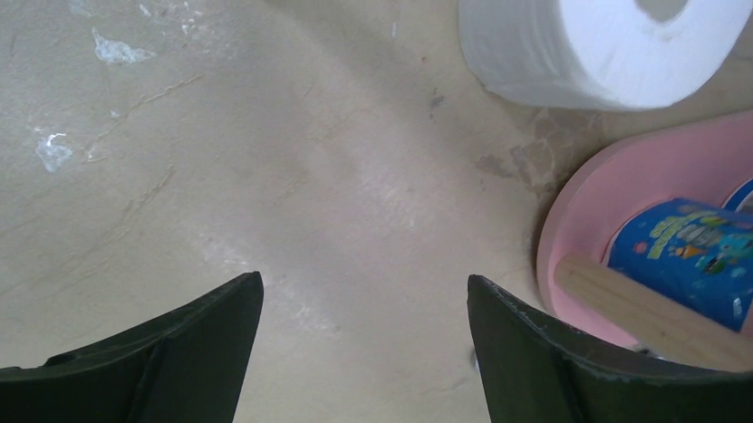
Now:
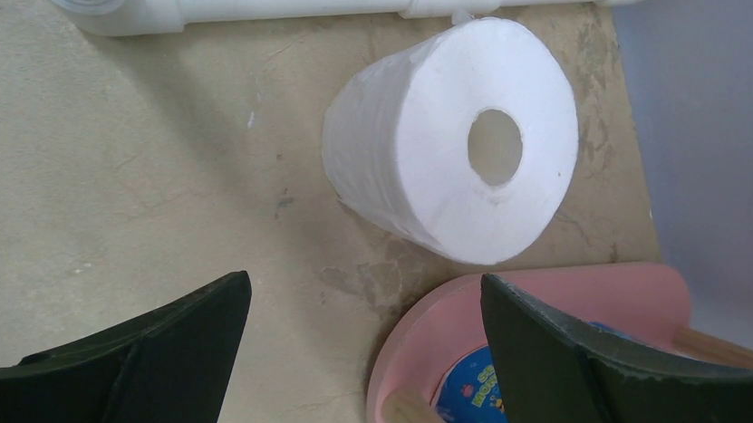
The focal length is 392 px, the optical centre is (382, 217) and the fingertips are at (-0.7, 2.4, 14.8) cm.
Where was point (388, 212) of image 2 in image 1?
[549, 79]
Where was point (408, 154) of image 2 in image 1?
[571, 6]
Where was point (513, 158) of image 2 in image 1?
out of view
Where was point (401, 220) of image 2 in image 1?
[566, 81]
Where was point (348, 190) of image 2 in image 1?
[497, 74]
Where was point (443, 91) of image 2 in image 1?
out of view
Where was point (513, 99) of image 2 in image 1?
out of view
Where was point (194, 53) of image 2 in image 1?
out of view
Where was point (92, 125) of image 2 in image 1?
[277, 68]
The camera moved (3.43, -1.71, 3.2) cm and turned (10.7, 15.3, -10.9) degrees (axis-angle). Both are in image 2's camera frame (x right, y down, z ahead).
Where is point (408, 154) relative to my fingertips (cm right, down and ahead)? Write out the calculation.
Match in image 1: (571, 6)
Lens distortion: small
With the camera's turn undone = (571, 6) rotated by (-10.7, -15.3, 10.9) degrees = (470, 130)
Parallax in x = 470 - 408 = 62 px
Pixels from centre = 470 - 382 = 88 px
Depth = (focal length · move right - pixels from centre · move ahead) / parallax = (392 · 3.43 - 88 · 3.2) / 62 = (1344.56 - 281.6) / 62 = 1062.96 / 62 = 17.1 cm
Right of the camera = (x - centre x) · depth / focal length = (408 - 382) · 17.1 / 392 = 1.1 cm
Down from the camera = (y - centre y) · depth / focal length = (154 - 217) · 17.1 / 392 = -2.7 cm
Offset = (right, down, depth) - fingertips = (1.1, -2.7, 17.1) - (-0.7, 2.4, 14.8) = (1.8, -5.1, 2.3) cm
Between the fingers? no
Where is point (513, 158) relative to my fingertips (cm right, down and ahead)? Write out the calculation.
Match in image 1: out of view, so can't triangulate
Depth by eye ≈ 19.3 cm
Right of the camera = (x - centre x) · depth / focal length = (513 - 382) · 19.3 / 392 = 6.4 cm
Down from the camera = (y - centre y) · depth / focal length = (158 - 217) · 19.3 / 392 = -2.9 cm
Offset = (right, down, depth) - fingertips = (6.4, -2.9, 19.3) - (-0.7, 2.4, 14.8) = (7.1, -5.3, 4.5) cm
Between the fingers? no
